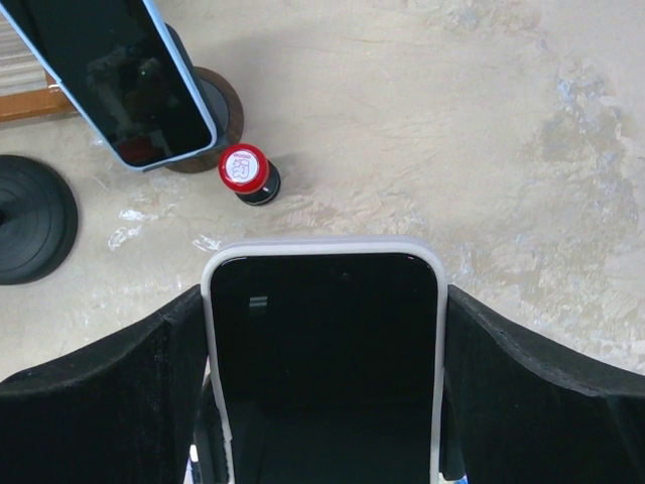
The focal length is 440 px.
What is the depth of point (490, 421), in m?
0.098
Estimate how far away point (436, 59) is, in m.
0.389
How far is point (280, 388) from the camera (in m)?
0.138
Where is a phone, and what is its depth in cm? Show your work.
Location: (324, 307)
Edges: (210, 360), (442, 360)
Size in the image = 442 - 210 = 232 px
True size ≈ 7.1 cm
Depth = focal length * true size / size in the image = 440 * 7.1 / 232 = 13.5 cm
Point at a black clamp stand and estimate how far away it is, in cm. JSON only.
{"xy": [6, 212], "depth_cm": 36.1}
